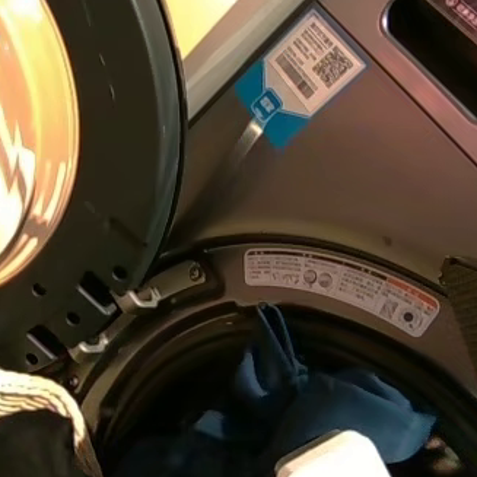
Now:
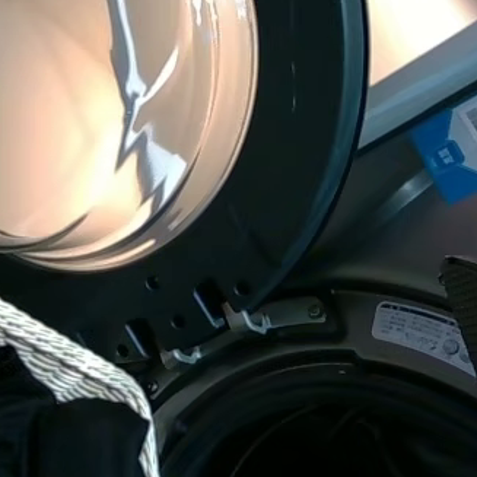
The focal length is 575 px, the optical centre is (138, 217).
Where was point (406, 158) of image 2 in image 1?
[235, 114]
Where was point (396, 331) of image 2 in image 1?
[264, 274]
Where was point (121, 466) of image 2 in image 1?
[52, 468]
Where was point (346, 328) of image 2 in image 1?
[224, 282]
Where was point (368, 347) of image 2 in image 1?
[245, 295]
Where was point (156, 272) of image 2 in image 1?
[38, 278]
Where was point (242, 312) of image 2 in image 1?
[129, 294]
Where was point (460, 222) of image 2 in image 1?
[292, 162]
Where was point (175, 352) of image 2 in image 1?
[81, 346]
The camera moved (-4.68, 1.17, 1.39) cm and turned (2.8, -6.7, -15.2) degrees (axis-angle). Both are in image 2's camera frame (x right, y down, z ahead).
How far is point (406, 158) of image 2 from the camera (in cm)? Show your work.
Same point in image 1: (235, 114)
Lens distortion: small
Corrected for the turn = (235, 114) rotated by (-2.8, 6.7, 15.2) degrees = (325, 178)
Disparity in x = 325 - 406 = -81 px
Pixels from centre = 325 - 138 = 187 px
Depth = (focal length × move right - pixels from centre × move ahead) / disparity = (575 × (-4.68) - 187 × 1.39) / (-81) = (-2691 - 259.93) / (-81) = -2950.93 / (-81) = 36.4 cm
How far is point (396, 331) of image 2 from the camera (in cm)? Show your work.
Same point in image 1: (264, 274)
Lens distortion: small
Corrected for the turn = (264, 274) rotated by (-2.8, 6.7, 15.2) degrees = (313, 346)
Disparity in x = 313 - 396 = -83 px
Pixels from centre = 313 - 138 = 175 px
Depth = (focal length × move right - pixels from centre × move ahead) / disparity = (575 × (-4.68) - 175 × 1.39) / (-83) = (-2691 - 243.25) / (-83) = -2934.25 / (-83) = 35.4 cm
